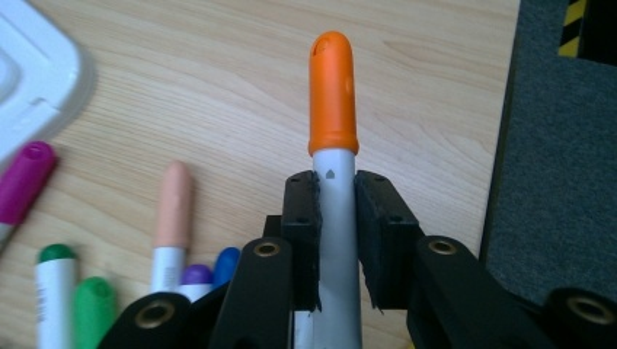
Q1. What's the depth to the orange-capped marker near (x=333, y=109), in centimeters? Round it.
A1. 11 centimeters

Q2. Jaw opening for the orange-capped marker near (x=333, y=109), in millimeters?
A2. 17 millimeters

